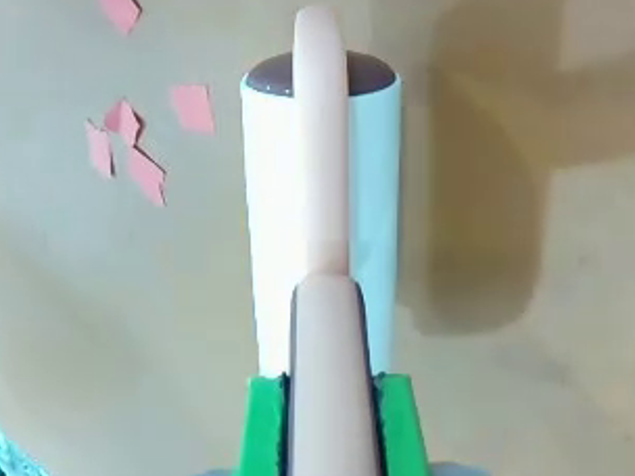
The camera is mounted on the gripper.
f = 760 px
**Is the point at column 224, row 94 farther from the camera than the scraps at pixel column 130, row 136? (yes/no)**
No

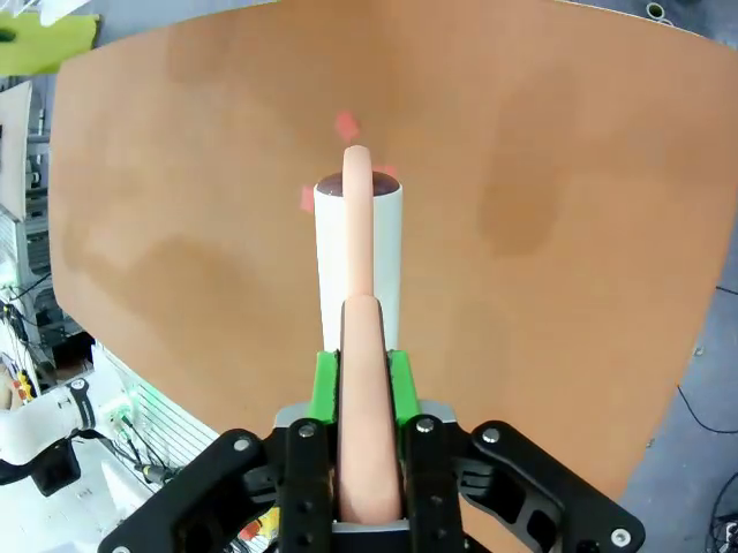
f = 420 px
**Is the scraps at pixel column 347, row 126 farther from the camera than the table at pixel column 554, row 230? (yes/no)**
Yes

